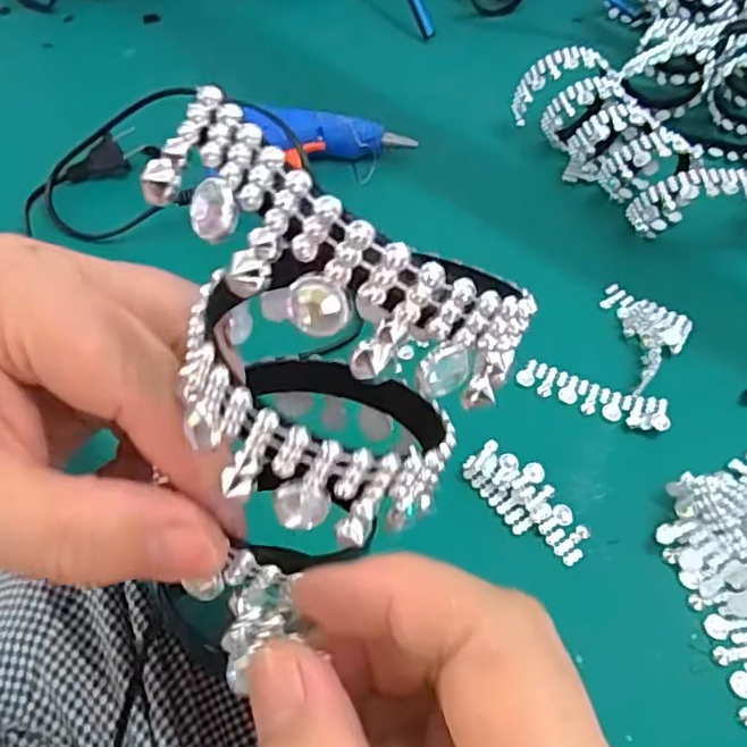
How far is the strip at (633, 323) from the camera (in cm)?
37.5
